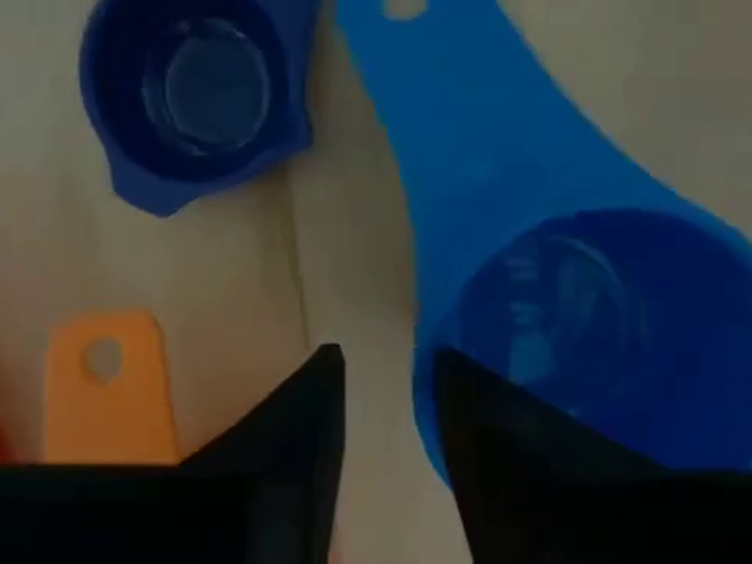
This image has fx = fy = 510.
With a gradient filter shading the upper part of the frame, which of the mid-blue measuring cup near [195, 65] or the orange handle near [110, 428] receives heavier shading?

the mid-blue measuring cup

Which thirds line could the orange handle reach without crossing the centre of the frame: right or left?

left

